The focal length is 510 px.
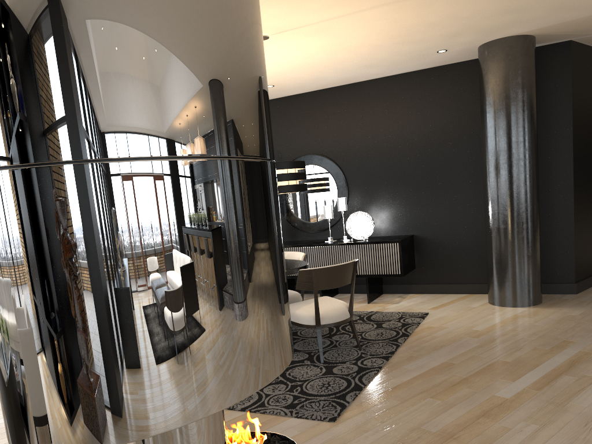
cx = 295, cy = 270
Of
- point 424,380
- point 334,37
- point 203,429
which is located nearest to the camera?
point 203,429

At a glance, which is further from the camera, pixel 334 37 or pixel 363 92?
pixel 363 92

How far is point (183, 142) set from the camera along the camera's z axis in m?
1.11

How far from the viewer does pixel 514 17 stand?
14.5ft

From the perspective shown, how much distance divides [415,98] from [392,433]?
179 inches

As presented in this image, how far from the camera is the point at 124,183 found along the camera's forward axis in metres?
1.04

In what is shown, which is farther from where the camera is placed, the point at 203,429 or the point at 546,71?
the point at 546,71

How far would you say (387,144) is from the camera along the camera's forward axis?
21.1 ft

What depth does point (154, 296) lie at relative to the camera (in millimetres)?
1089

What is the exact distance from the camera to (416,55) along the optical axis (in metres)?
5.41

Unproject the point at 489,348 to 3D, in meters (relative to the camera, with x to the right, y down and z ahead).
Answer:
(1.59, 0.64, 4.18)

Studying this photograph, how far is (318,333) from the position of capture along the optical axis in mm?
4198

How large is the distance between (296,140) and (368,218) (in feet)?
5.37

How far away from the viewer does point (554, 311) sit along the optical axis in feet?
16.8

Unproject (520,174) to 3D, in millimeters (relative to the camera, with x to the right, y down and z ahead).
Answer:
(2284, -979, 5203)

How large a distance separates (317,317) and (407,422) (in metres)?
1.36

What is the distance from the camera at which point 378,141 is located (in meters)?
6.46

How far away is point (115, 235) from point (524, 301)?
5178 millimetres

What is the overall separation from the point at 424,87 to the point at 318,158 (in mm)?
1588

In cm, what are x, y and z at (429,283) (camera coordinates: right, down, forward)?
(169, 16, 648)

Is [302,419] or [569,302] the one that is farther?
[569,302]

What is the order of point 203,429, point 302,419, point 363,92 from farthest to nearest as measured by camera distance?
point 363,92 → point 302,419 → point 203,429

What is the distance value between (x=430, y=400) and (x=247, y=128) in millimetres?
2531
